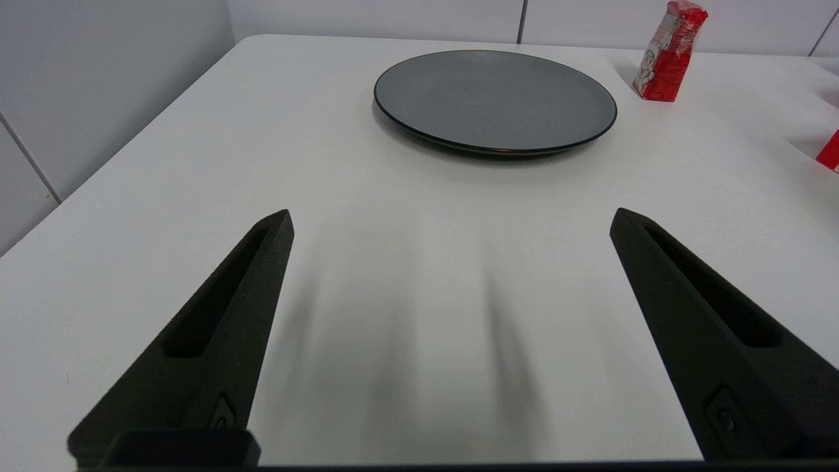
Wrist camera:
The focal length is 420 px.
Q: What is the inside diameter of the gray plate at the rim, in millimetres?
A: 209 mm
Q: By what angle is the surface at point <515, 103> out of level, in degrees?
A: 2 degrees
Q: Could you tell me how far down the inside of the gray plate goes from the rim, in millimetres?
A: 12 mm
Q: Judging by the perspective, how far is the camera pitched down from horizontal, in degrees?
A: 41 degrees
